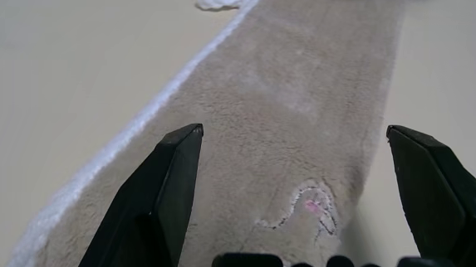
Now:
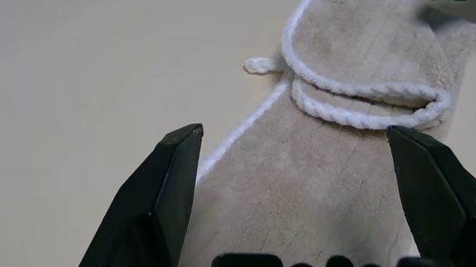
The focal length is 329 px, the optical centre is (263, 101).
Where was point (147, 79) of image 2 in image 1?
[91, 15]
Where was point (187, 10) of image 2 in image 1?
out of view
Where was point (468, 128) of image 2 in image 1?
[416, 44]
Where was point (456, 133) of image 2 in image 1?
[406, 48]
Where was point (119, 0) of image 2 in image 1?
out of view
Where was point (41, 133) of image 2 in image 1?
out of view
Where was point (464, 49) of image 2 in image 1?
out of view
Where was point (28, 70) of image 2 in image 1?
out of view
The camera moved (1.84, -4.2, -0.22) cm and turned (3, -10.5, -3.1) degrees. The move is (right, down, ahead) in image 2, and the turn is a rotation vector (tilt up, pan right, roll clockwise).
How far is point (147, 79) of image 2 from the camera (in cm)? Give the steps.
Same point in image 1: (91, 15)
Lens distortion: small
Without the rotation = (91, 15) rotated by (-3, 10.5, 3.1) degrees = (167, 32)
Parallax in y = 32 − 79 = -47 px
Pixels from centre = 32 − 101 = -69 px
Depth = (focal length × move down − pixels from centre × move ahead) ÷ parallax = (329 × (-4.2) − (-69) × (-0.22)) ÷ (-47) = (-1381.8 − 15.18) ÷ (-47) = -1396.98 ÷ (-47) = 29.7 cm
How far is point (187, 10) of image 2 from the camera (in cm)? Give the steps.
Same point in image 1: out of view, so can't triangulate
Depth by eye ≈ 38.7 cm
